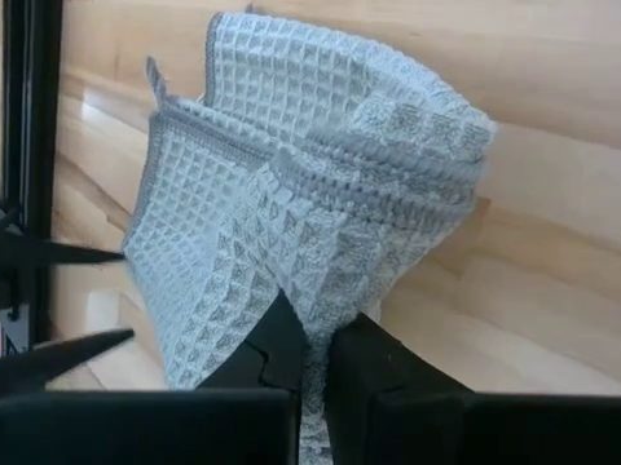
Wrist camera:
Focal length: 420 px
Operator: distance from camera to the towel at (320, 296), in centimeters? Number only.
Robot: 8.6
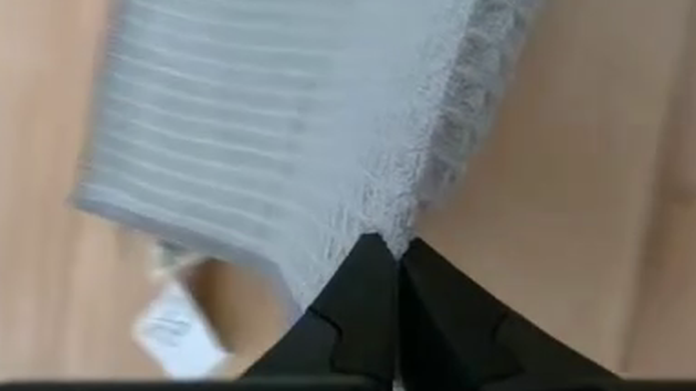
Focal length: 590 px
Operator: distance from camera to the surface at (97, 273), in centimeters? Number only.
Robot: 24.1
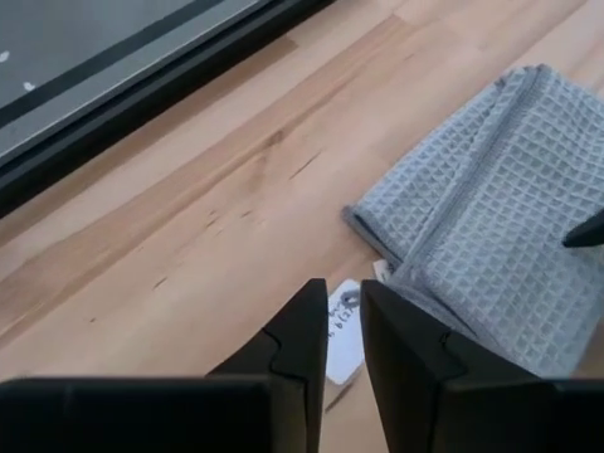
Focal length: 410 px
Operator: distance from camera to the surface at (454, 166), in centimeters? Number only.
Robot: 24.5
